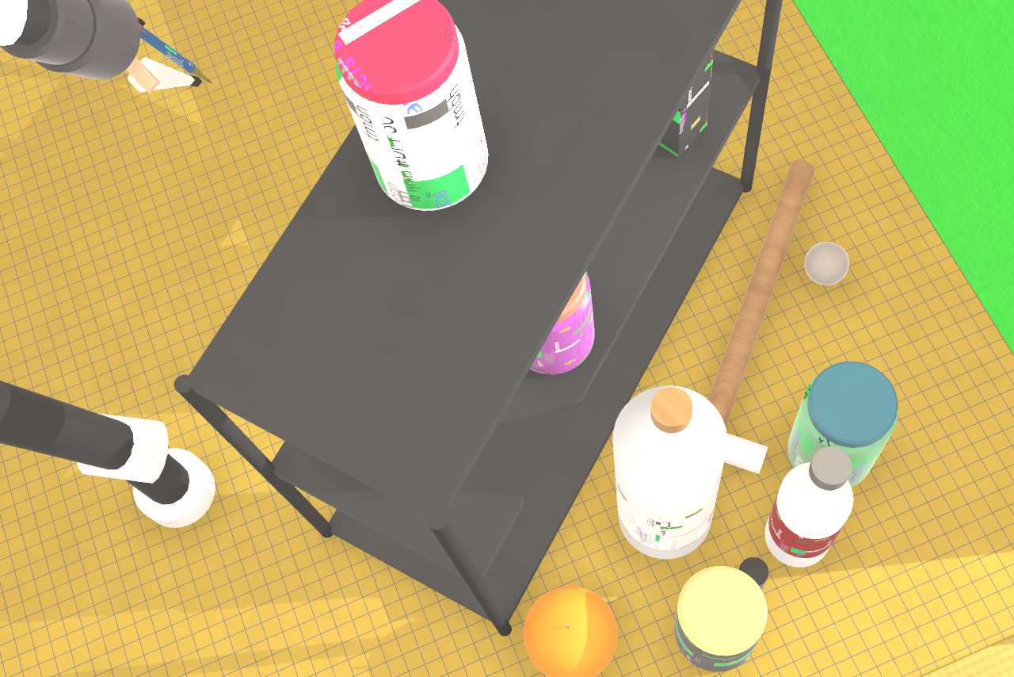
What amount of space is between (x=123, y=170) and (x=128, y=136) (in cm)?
4.2

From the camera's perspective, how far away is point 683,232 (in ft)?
4.269

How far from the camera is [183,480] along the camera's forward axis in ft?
3.981

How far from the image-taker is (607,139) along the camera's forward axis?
2.896ft

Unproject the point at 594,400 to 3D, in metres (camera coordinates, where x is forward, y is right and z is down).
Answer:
(1.244, 0.085, 0.060)

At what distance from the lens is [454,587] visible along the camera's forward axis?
119.0 cm

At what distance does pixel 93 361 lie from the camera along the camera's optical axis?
1325 millimetres

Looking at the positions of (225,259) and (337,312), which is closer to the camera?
(337,312)

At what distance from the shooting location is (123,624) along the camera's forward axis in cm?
122.0

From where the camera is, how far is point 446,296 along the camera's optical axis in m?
0.851

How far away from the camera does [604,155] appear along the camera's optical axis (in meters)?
0.878

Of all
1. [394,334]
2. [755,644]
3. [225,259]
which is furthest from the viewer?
[225,259]

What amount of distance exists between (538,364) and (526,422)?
0.049 metres

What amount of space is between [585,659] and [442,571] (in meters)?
0.169

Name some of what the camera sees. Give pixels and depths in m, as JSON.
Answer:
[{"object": "ball", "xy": [826, 263], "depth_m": 1.242}, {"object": "can", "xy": [719, 618], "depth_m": 1.060}]

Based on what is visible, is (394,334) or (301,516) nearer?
(394,334)

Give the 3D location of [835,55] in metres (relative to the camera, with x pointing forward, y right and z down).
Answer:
(1.731, 0.442, -0.380)

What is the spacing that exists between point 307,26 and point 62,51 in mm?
559
